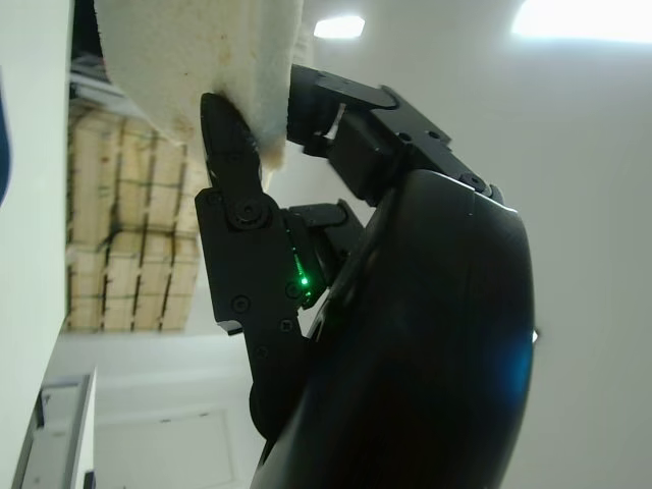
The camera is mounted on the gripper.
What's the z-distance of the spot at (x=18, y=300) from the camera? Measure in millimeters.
319 mm, roughly.

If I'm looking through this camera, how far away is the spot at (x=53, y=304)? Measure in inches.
Around 19.8 in.

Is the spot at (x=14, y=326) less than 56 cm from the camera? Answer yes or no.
Yes.

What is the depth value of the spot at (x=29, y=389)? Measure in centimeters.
Approximately 40.0 cm.

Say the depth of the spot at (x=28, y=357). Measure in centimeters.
Its depth is about 38.3 cm.

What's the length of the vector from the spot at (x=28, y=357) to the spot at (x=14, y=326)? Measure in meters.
0.101 m

